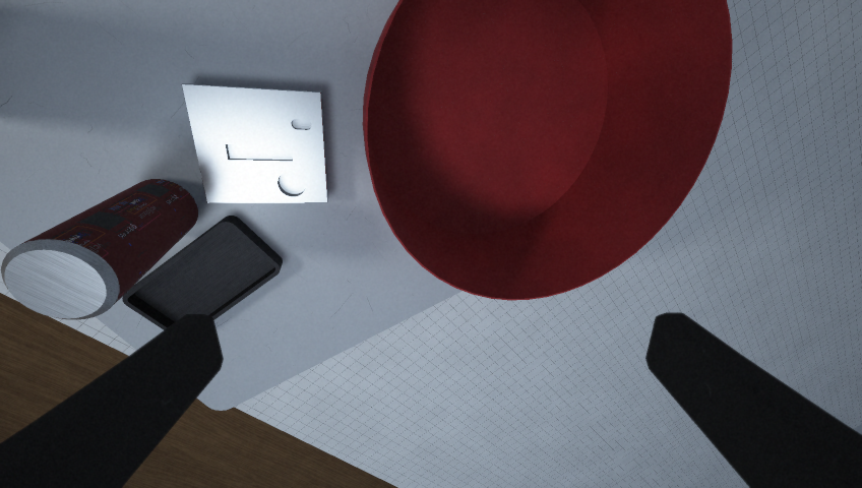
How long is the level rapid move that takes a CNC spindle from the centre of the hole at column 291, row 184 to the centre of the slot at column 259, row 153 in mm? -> 35 mm.
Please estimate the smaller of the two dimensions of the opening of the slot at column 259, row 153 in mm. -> 13 mm.
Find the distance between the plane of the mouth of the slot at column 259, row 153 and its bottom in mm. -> 5 mm.
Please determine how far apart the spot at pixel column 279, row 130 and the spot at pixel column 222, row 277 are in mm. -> 163 mm.
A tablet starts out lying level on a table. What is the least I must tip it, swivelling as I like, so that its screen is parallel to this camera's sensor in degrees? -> 28 degrees.
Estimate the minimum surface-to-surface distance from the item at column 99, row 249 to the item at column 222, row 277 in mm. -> 10 mm.
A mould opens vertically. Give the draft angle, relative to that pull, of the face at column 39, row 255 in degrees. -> 89 degrees.
